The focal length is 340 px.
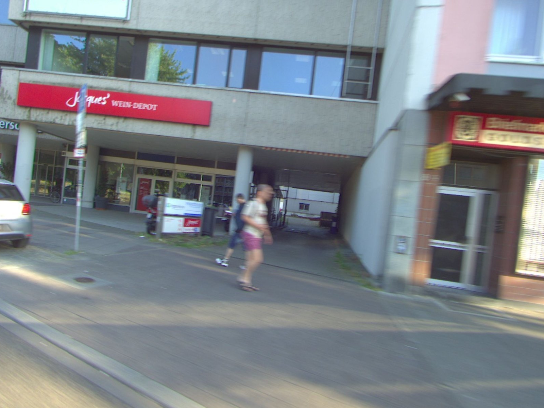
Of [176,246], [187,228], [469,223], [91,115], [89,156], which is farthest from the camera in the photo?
[89,156]

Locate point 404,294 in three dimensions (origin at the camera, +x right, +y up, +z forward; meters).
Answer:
(2.64, -1.75, 6.79)

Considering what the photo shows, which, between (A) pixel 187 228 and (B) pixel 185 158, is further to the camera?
(B) pixel 185 158

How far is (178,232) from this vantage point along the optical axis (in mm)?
10419

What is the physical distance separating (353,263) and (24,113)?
13.9m

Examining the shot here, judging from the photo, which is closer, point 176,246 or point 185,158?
point 176,246

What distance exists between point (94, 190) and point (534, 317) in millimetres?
19737

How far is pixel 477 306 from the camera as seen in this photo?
6614mm

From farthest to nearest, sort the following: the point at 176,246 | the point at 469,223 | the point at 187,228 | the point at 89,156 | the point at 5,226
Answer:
the point at 89,156 → the point at 187,228 → the point at 176,246 → the point at 469,223 → the point at 5,226

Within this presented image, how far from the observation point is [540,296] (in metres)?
6.66

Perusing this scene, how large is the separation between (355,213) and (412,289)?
7195 mm

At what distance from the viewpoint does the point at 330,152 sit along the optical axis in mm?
12681

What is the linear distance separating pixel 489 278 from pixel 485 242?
2.42 ft

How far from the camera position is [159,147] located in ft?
52.9

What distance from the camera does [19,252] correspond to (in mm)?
6909

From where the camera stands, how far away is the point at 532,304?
667 centimetres

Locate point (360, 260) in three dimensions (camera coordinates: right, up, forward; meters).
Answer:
(2.53, -1.56, 9.68)

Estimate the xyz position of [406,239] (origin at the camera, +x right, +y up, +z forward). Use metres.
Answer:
(2.70, -0.70, 6.88)

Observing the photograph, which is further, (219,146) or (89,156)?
(89,156)

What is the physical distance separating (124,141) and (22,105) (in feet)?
13.0

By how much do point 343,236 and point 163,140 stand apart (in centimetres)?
1143

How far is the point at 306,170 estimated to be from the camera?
18.2m

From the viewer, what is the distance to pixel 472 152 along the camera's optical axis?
6954 millimetres
